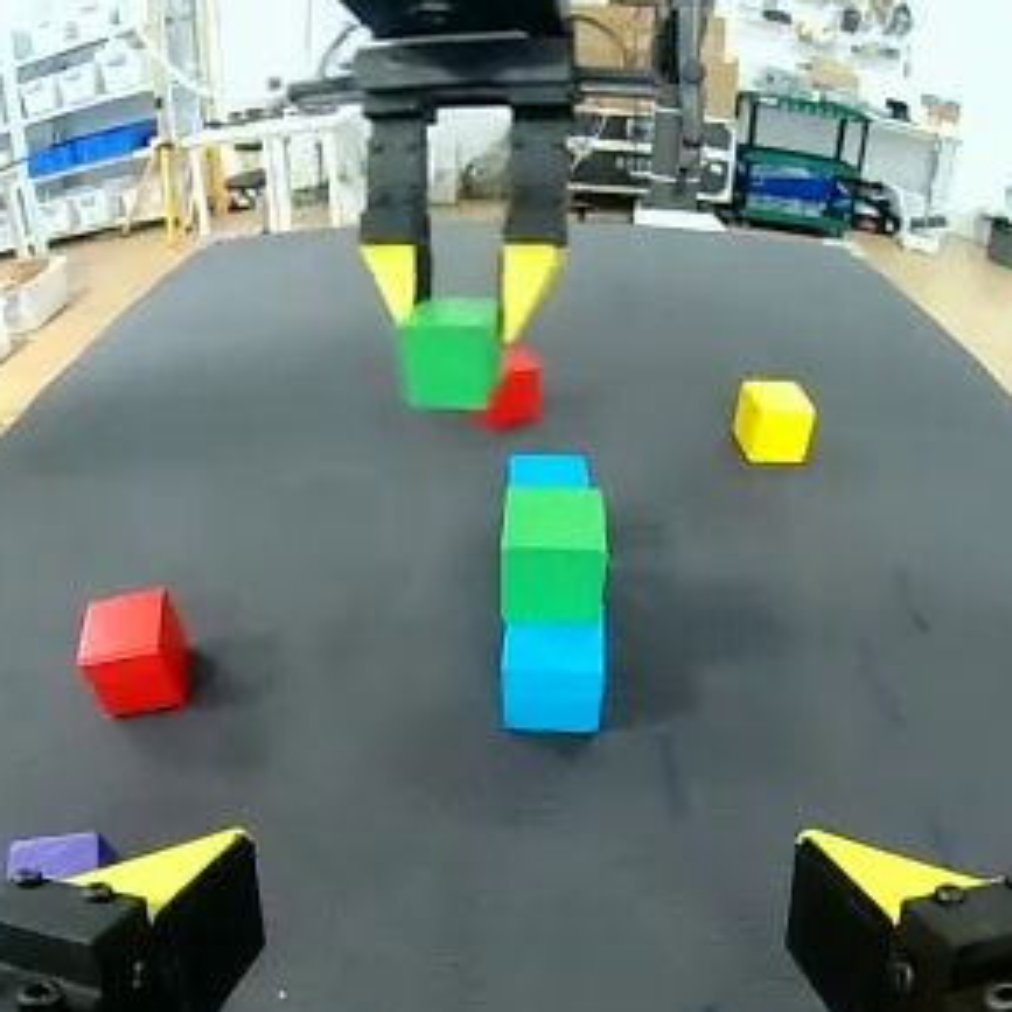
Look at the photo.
If I want to set a napkin beside the green cube at pixel 555,523 on the side facing the yellow cube at pixel 775,425, which side of the green cube at pixel 555,523 is that in the image, right or left? Answer: right
Suppose the green cube at pixel 555,523 gets carried past the yellow cube at pixel 775,425 to its far side. Would it go left or right across the image? Answer: right
